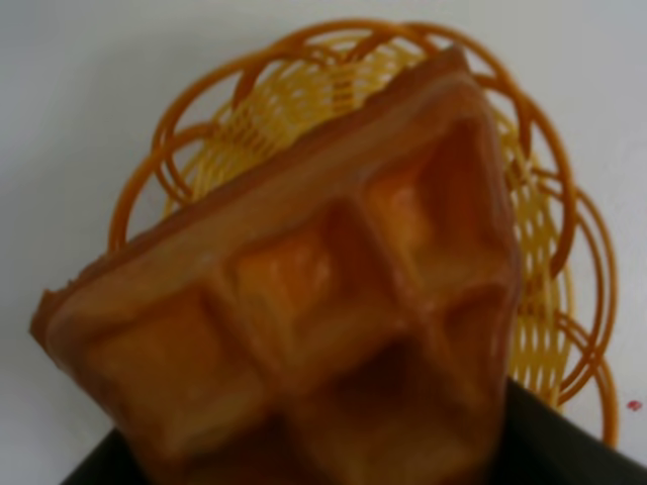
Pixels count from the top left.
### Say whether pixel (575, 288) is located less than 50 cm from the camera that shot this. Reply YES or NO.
YES

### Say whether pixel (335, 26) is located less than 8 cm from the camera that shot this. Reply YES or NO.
NO

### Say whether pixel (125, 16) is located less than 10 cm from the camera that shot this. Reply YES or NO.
NO

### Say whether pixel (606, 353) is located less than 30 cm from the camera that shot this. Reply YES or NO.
YES

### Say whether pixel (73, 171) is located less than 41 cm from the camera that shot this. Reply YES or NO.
YES

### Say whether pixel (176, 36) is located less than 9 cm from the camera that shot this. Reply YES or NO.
NO

